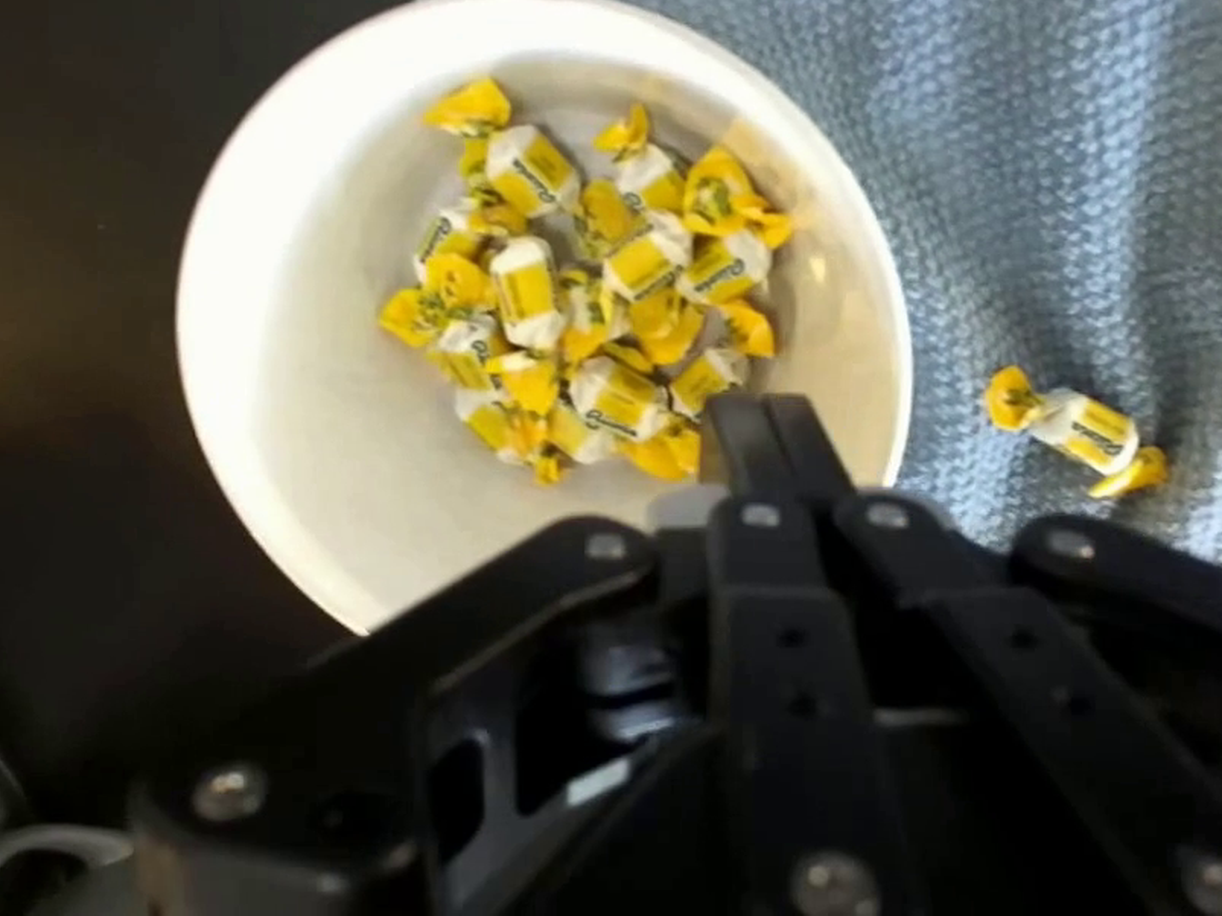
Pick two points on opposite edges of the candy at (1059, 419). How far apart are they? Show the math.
True span ≈ 5.0 cm
Edges: (997, 374), (1149, 486)
Apparent span = √((1149 - 997)² + (486 - 374)²) = 189 px
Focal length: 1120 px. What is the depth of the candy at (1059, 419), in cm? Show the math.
Depth = focal length × true span / apparent span = 1120 × 5.0 / 189 = 29.6 cm
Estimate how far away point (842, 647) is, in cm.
9.6
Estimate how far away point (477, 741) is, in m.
0.101
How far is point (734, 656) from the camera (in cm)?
9.6
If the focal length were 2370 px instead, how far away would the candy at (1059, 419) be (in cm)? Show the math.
Depth = focal length × true span / apparent span = 2370 × 5.0 / 189 = 62.7 cm
